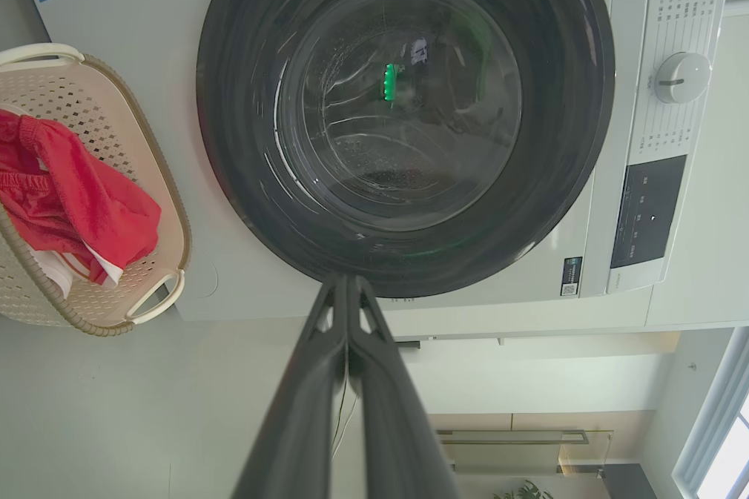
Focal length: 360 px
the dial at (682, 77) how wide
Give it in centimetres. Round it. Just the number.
6

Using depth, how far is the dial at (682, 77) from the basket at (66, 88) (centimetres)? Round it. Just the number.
70

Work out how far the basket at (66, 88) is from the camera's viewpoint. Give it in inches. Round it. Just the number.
16

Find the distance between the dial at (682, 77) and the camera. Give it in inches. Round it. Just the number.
16

